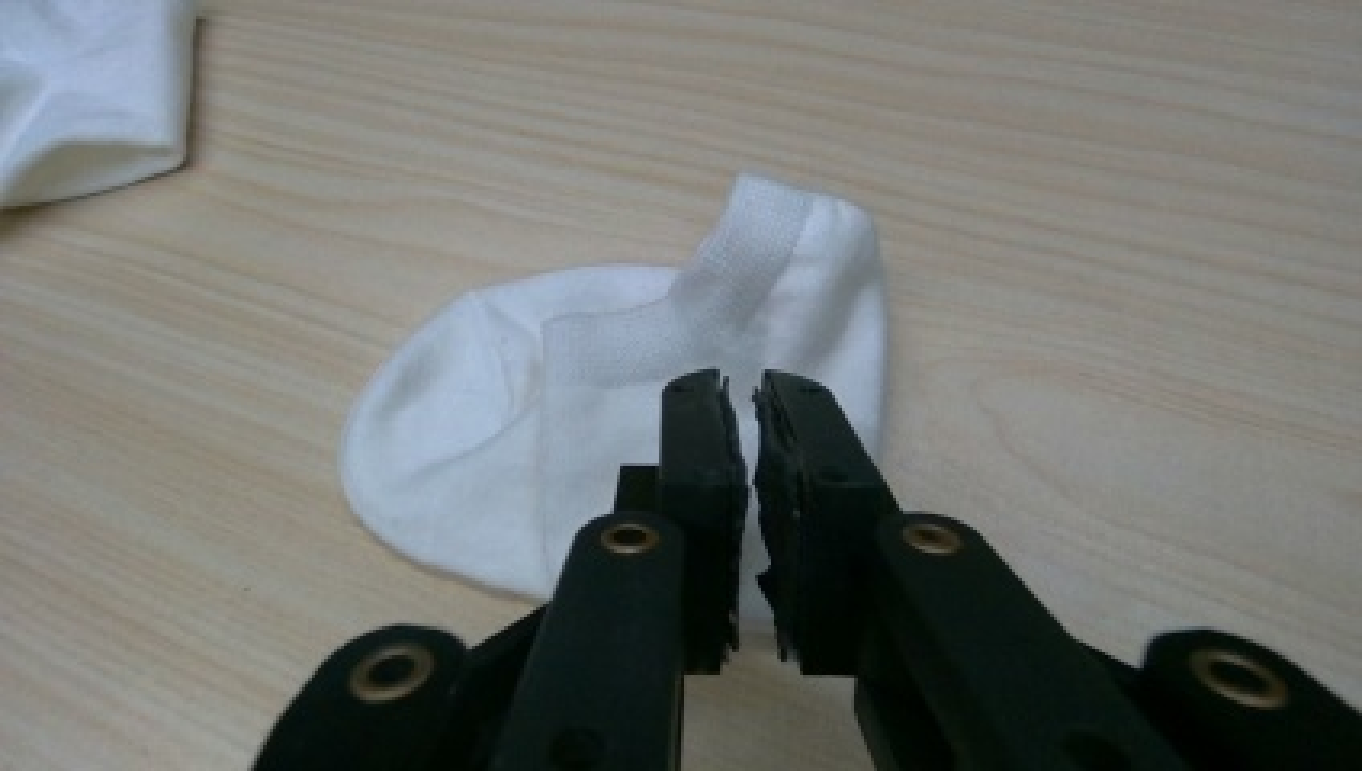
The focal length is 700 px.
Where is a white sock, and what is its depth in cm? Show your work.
Location: (509, 409)
Endpoints: (357, 510), (881, 281)
Size in pixels = sqrt((881 - 357)^2 + (510 - 281)^2) = 572 px
Real size ≈ 11.8 cm
Distance = focal length * real size / size in pixels = 700 * 11.8 / 572 = 14.4 cm
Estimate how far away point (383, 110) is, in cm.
21.1
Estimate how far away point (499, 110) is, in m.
0.207
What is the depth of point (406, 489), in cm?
14.3
